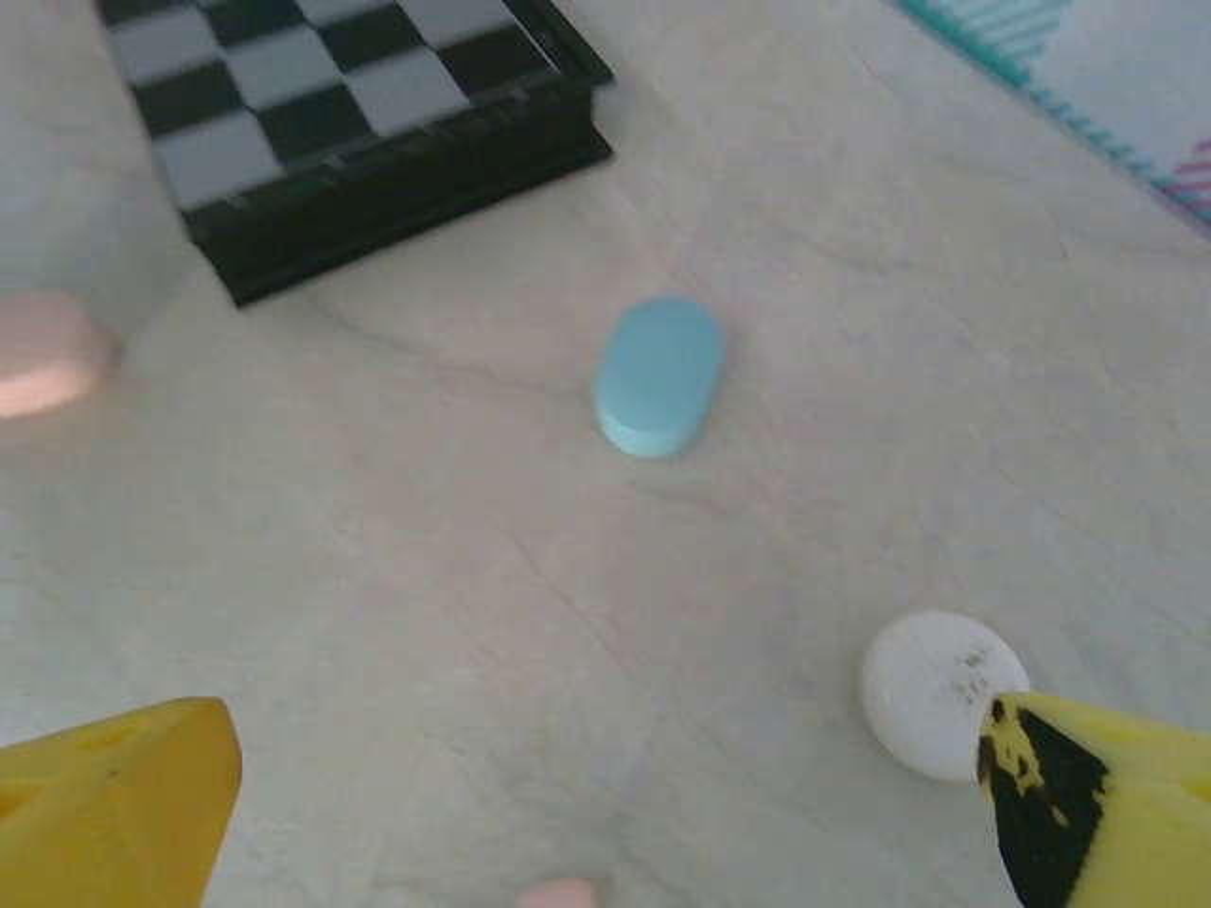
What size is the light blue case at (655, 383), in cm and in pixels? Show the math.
Real size ≈ 6.1 cm
Edges: (632, 454), (683, 300)
Size in the image = √((683 − 632)² + (454 − 300)²) = 162 px
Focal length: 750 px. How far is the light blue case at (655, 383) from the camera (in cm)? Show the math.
Distance = focal length × real size / size in the image = 750 × 6.1 / 162 = 28.2 cm
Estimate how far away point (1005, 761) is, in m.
0.088
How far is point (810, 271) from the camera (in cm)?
31.3
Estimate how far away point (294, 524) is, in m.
0.263
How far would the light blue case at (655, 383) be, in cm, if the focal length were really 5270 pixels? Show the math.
Distance = focal length × real size / size in the image = 5270 × 6.1 / 162 = 198.4 cm
